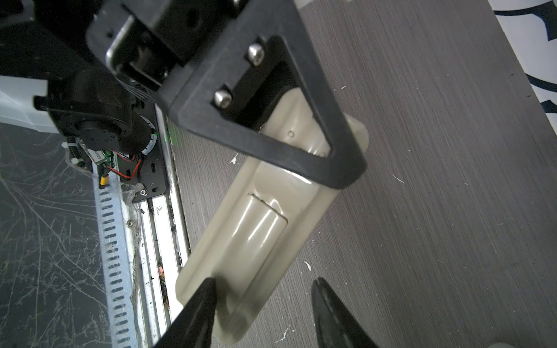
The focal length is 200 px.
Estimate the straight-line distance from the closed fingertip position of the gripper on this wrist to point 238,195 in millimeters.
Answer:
44

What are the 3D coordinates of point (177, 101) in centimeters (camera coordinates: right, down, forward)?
(-3.5, -2.9, 7.9)

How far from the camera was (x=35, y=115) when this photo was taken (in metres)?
0.185

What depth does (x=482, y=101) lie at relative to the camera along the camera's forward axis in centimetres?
37.6

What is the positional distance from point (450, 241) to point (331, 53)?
383 millimetres

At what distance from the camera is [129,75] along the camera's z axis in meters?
0.075

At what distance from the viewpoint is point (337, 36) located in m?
0.392

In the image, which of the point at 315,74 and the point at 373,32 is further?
the point at 373,32

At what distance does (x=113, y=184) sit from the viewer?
0.324 meters

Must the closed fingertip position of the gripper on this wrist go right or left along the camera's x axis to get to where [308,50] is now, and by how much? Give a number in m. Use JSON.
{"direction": "right", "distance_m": 0.018}

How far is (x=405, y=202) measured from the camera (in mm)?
338

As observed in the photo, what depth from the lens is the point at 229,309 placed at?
95mm

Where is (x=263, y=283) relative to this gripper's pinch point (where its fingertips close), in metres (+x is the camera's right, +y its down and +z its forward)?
(0.000, 0.000, 0.003)

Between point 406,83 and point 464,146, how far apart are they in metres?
0.152

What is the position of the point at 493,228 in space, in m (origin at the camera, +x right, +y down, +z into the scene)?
(0.393, 0.084, 0.335)

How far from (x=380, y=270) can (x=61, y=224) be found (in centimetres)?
52.0

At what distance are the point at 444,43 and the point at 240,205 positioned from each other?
1.809ft

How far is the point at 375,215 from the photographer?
332mm

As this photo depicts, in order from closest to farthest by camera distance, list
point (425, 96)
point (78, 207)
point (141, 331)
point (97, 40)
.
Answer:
1. point (97, 40)
2. point (141, 331)
3. point (78, 207)
4. point (425, 96)

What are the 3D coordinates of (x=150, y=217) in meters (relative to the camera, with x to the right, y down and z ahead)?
(-0.190, 0.063, 0.322)

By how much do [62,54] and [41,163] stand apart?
323mm

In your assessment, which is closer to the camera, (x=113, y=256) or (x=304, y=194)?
(x=304, y=194)

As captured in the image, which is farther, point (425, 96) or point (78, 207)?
point (425, 96)

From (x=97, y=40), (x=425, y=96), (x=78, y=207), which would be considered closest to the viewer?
(x=97, y=40)

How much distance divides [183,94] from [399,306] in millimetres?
405

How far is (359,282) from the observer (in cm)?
31.3

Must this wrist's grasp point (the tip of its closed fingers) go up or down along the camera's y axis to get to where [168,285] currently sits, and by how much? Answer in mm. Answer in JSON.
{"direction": "down", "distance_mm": 108}
